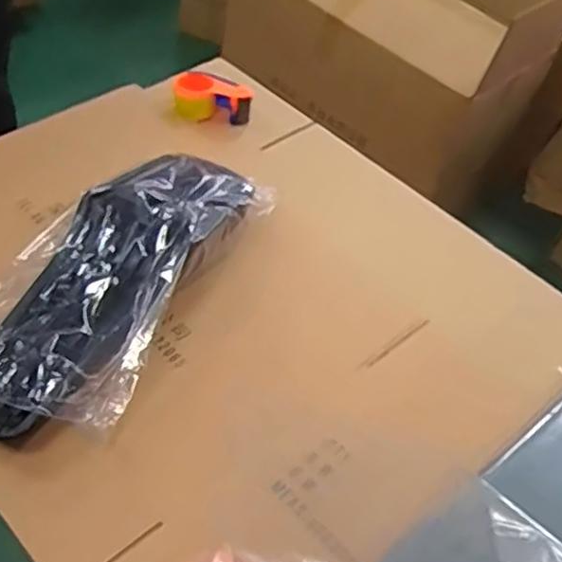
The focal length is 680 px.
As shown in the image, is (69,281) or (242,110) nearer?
(69,281)

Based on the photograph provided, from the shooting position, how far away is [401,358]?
103.8cm

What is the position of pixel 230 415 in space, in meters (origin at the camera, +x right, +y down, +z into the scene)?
(-0.071, 0.188, 0.917)

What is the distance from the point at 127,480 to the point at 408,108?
48.13 inches

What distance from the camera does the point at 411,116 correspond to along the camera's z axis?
1740 mm

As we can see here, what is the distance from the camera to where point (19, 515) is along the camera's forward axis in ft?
2.66

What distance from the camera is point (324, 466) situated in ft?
2.94

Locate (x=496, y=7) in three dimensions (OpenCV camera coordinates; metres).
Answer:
(0.510, -0.648, 1.819)

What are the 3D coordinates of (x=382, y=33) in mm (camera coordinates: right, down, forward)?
(229, -570, 1734)

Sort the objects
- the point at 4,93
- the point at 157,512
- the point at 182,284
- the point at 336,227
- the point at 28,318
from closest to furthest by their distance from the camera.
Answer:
the point at 157,512 < the point at 28,318 < the point at 182,284 < the point at 336,227 < the point at 4,93

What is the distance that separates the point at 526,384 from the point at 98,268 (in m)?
0.64

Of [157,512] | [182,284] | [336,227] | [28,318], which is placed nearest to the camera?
[157,512]

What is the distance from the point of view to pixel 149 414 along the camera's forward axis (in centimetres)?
88.9

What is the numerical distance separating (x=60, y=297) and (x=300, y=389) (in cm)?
36.4

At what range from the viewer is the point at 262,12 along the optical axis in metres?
1.86

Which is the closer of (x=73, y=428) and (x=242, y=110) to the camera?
(x=73, y=428)

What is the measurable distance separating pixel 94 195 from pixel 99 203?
0.02 m

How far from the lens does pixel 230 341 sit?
100.5 cm

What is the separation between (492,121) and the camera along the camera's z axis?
1.75 m

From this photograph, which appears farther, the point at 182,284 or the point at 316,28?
the point at 316,28

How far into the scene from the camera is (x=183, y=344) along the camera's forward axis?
3.241 feet

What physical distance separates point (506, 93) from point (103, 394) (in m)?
1.26

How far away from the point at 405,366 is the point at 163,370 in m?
0.36
